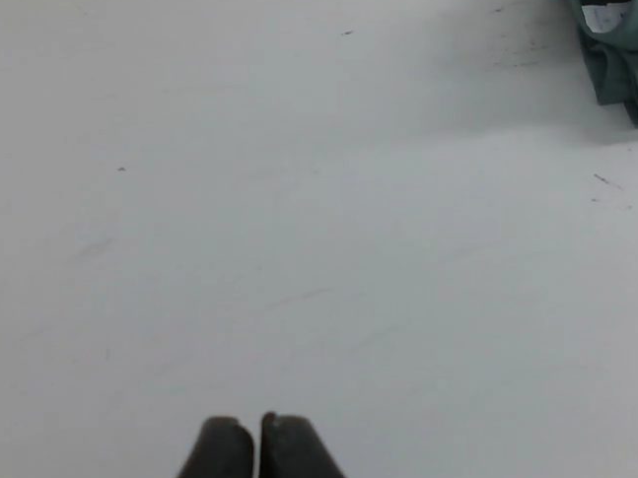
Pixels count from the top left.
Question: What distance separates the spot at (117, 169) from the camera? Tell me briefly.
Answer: It's about 43 centimetres away.

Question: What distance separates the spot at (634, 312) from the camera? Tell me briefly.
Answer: It's about 37 centimetres away.

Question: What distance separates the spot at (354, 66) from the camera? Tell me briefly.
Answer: It's about 47 centimetres away.

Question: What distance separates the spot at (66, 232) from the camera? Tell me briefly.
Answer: It's about 41 centimetres away.

